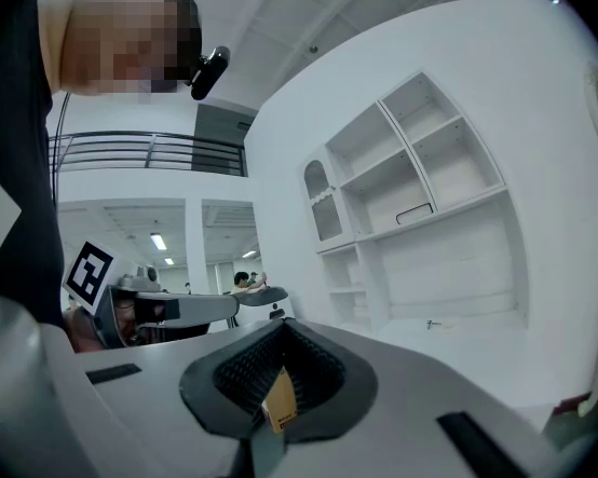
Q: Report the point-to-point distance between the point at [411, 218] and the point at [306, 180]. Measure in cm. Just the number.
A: 74.9
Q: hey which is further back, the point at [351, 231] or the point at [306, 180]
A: point at [306, 180]
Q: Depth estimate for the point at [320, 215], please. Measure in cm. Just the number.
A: 110.8
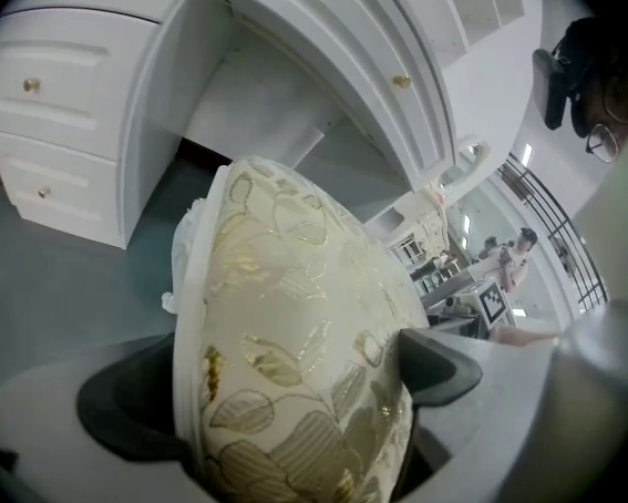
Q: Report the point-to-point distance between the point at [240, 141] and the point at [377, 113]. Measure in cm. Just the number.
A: 48.3
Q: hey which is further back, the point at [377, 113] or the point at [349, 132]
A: point at [349, 132]
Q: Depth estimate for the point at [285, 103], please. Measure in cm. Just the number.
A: 45.1
